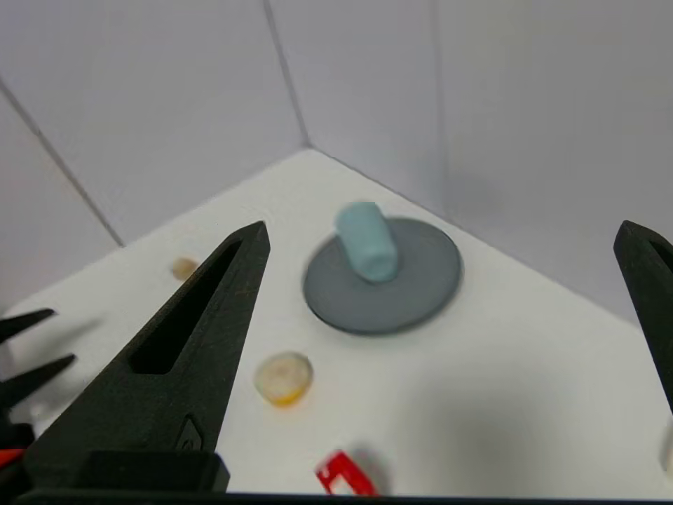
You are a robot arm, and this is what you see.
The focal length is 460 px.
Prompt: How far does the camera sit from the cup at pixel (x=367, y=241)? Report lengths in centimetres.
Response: 63.4 cm

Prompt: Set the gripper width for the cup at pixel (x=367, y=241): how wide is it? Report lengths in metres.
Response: 0.070 m

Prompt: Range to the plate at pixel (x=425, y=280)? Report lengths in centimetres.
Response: 66.5 cm

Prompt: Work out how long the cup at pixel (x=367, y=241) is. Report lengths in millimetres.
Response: 126 mm

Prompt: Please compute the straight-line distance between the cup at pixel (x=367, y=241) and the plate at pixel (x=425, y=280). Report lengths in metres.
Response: 0.104 m

